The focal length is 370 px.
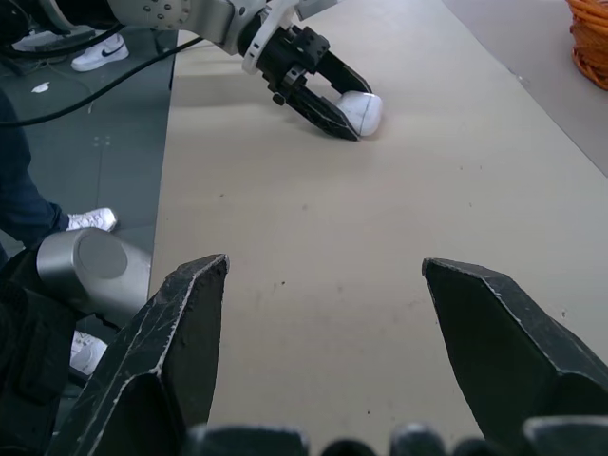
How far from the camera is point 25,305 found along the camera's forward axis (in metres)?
0.30

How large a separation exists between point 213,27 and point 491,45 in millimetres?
350

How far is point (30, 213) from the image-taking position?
0.92m

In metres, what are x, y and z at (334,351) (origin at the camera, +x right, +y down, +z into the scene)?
(0.017, 0.073, 0.223)

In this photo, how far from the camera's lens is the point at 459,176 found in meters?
0.31

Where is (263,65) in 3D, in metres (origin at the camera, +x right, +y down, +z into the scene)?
(-0.038, -0.147, 0.330)

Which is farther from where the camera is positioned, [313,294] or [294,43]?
[294,43]

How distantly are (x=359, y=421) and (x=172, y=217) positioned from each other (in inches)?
7.62

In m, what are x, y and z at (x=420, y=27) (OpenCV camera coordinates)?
(0.153, -0.270, 0.490)

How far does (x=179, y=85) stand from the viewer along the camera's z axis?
0.39 metres

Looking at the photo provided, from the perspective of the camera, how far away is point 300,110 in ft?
1.12

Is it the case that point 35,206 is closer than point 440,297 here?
No

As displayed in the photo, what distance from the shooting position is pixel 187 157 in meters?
0.33

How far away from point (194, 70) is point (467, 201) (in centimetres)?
31.5

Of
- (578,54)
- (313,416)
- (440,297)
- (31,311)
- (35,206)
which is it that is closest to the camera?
(440,297)

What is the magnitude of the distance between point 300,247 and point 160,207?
0.12 m

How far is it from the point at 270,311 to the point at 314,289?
33 millimetres

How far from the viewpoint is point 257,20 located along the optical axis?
1.055 feet

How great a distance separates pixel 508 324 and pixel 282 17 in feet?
1.06

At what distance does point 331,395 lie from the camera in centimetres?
20.7

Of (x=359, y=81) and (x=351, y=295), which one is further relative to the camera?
(x=359, y=81)

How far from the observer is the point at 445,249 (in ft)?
0.87

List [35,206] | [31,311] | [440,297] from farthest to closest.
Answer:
[35,206] > [31,311] > [440,297]
